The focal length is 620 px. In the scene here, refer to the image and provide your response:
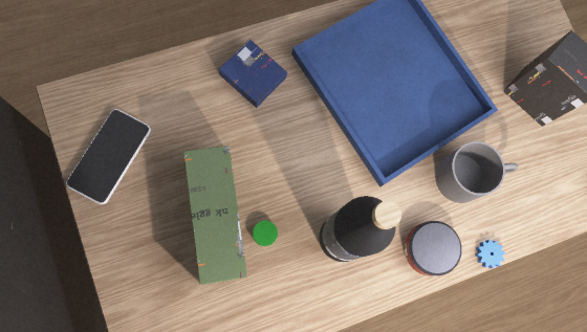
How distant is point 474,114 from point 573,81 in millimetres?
182

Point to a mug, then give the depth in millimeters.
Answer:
(472, 172), 1016 millimeters

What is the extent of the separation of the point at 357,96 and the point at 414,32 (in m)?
0.16

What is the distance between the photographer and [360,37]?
1.05 m

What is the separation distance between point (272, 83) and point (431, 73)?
0.904ft

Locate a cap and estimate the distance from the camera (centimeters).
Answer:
(264, 233), 95.5 centimeters

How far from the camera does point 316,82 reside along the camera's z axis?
3.268ft

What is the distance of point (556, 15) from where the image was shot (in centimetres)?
109.3

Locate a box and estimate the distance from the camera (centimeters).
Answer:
(560, 80), 91.6 centimeters

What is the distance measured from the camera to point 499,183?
3.061 feet

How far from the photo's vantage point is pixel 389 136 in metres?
1.02

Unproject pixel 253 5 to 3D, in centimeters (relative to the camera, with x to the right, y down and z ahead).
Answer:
(-11.4, -45.7, 176.3)

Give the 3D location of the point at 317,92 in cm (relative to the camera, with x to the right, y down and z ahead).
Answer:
(3.9, -12.1, 102.2)

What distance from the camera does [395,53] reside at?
1.05m

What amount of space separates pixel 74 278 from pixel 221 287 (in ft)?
1.00

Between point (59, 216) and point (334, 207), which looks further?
point (59, 216)

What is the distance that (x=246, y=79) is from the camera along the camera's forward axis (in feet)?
3.24

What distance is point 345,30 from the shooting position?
1.05 metres

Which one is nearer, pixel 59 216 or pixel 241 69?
pixel 241 69
